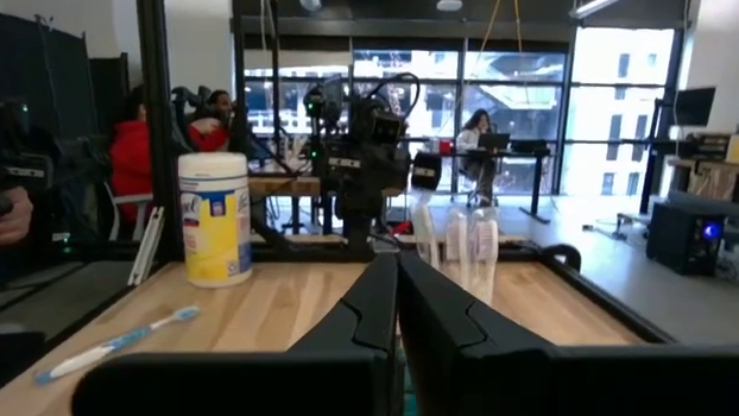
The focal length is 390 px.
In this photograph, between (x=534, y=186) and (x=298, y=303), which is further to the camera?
(x=534, y=186)

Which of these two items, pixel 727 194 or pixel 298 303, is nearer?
pixel 298 303

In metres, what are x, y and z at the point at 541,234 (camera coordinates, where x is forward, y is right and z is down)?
(3.651, 1.621, 0.252)

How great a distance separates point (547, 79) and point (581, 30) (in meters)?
0.662

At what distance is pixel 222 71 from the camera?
360.8cm

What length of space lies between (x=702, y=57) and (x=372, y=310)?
6.142 m

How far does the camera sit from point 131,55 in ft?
11.161

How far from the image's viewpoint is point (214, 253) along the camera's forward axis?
0.607 metres

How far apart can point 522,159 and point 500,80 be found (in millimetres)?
1010

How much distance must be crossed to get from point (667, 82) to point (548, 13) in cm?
174.7

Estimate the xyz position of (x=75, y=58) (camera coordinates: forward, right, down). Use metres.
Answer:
(2.885, -2.245, -1.138)

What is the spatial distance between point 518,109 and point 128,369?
5247mm

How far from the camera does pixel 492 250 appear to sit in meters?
0.294

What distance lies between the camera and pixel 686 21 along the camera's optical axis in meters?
4.544

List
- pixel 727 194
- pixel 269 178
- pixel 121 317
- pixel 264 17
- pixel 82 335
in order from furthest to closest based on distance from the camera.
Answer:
pixel 264 17
pixel 727 194
pixel 269 178
pixel 121 317
pixel 82 335

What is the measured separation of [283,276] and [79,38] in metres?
3.410

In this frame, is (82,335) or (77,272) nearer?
(82,335)

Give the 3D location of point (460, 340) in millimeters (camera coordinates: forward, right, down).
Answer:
(61, 14, 21)

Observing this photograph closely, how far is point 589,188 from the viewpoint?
194.80 inches

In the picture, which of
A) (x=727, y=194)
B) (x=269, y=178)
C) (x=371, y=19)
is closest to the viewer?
(x=269, y=178)

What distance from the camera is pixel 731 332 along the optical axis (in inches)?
80.29

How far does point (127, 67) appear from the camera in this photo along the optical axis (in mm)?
3240

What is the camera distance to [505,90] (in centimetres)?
472.6
